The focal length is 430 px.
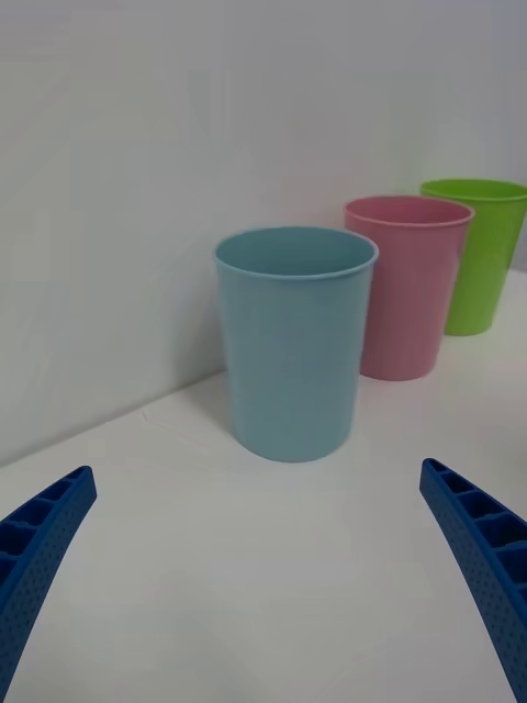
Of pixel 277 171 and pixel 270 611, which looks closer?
pixel 270 611

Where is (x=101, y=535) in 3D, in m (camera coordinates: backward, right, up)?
(-0.411, -0.154, -0.174)

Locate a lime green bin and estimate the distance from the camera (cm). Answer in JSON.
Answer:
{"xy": [478, 258], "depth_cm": 64.1}

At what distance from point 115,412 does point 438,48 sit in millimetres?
704

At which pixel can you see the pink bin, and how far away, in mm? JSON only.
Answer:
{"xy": [402, 292], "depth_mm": 548}

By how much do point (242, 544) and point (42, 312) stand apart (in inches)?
12.35

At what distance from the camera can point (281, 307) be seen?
1.245ft

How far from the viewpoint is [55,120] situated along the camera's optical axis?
402 mm

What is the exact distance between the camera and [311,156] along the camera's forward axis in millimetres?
582

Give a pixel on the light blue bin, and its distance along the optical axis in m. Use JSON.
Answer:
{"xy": [291, 350], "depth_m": 0.405}

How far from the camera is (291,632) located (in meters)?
0.330

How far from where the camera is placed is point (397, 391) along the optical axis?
0.593 meters

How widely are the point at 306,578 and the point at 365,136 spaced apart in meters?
0.578

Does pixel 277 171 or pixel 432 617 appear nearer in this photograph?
pixel 432 617

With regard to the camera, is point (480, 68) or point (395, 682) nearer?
point (395, 682)

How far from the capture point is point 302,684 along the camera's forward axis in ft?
0.983

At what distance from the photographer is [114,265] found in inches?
19.15

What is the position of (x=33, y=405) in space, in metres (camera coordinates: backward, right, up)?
(-0.488, -0.260, -0.059)

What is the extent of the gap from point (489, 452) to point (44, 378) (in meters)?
0.510

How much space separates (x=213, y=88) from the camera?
47.4cm
